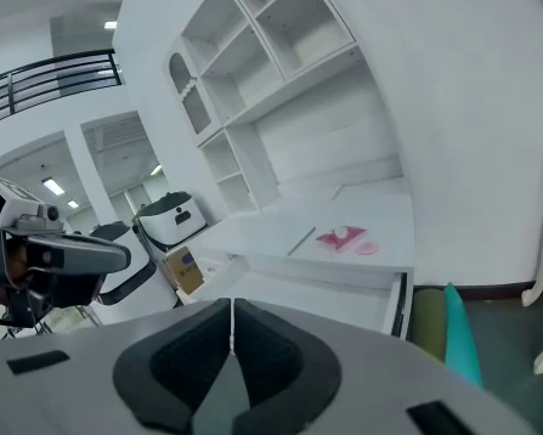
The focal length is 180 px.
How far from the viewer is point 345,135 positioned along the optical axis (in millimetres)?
820

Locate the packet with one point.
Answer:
(341, 238)

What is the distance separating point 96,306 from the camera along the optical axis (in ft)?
2.756

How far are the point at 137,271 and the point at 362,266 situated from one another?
1.384 metres

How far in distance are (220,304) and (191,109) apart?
1179mm

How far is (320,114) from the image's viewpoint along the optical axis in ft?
2.730

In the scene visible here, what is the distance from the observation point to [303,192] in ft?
3.497

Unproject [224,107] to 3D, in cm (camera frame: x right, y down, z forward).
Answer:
(-24.1, -60.8, 88.2)

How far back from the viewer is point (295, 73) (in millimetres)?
572

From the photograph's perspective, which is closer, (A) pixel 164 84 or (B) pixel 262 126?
(B) pixel 262 126

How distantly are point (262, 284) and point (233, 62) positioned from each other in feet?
3.616

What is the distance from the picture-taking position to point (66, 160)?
1.827 meters

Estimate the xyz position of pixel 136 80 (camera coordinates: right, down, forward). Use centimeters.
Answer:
(-157.5, -170.1, 150.3)

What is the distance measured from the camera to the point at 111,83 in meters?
1.618

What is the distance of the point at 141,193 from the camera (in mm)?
4923

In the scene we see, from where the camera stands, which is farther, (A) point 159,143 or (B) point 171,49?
(A) point 159,143

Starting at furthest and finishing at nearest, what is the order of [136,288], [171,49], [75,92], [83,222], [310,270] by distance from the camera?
[83,222], [75,92], [136,288], [171,49], [310,270]

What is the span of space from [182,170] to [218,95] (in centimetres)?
114.8
